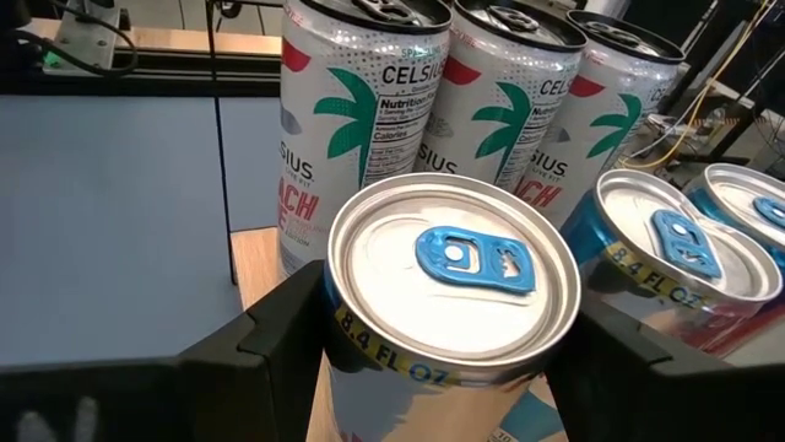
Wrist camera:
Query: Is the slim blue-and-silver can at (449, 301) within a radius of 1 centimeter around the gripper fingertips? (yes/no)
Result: no
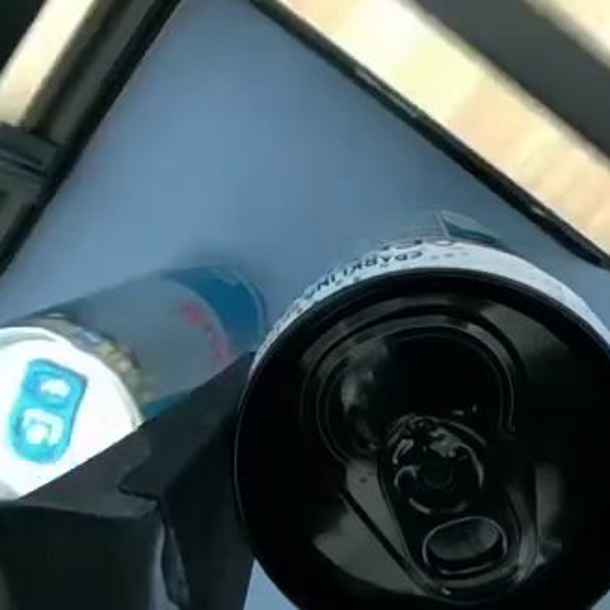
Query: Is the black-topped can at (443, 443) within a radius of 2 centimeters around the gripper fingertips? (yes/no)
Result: no
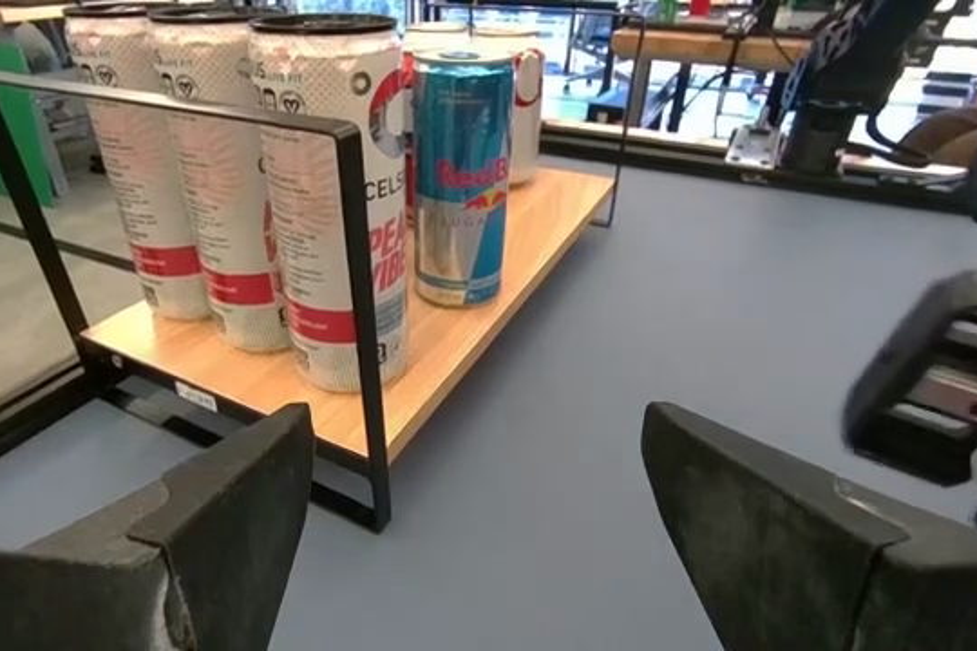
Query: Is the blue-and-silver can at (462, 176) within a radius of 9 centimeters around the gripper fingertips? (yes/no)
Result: no
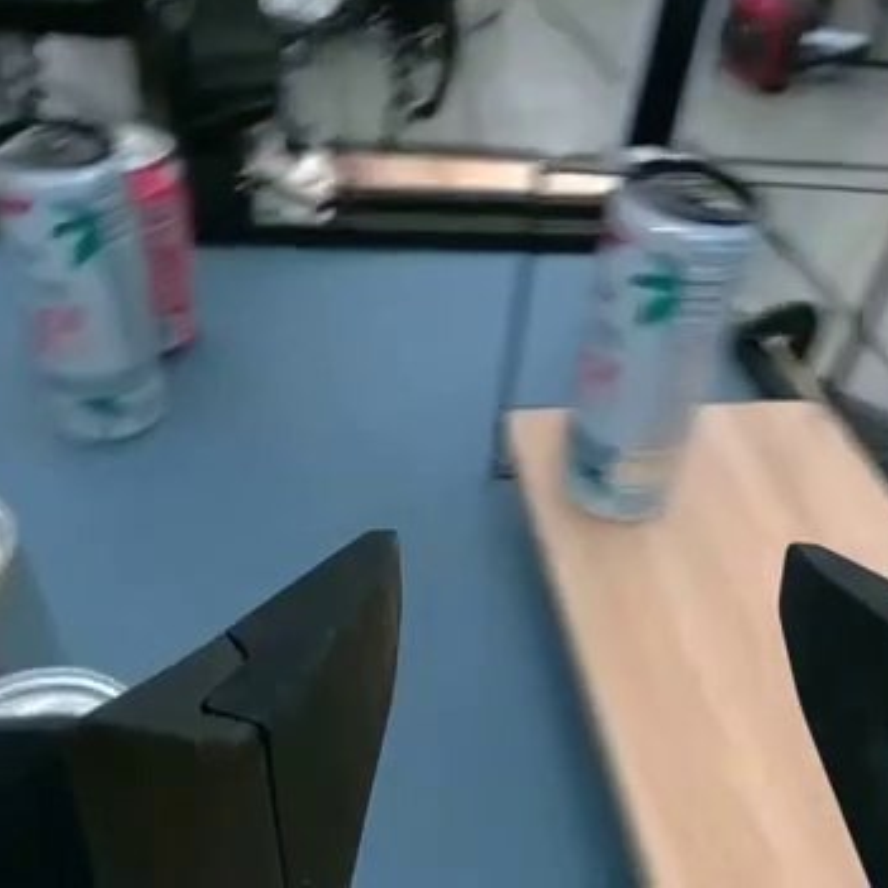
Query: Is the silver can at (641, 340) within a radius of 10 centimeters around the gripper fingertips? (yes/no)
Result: no
